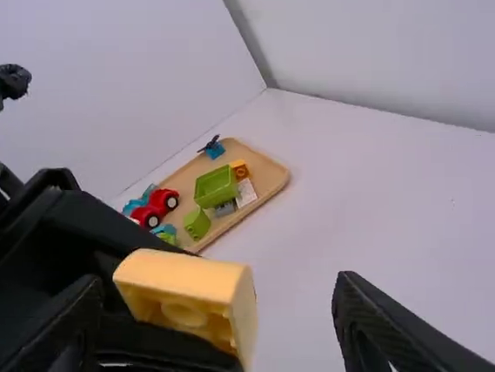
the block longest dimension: 4 centimetres
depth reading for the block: 9 centimetres
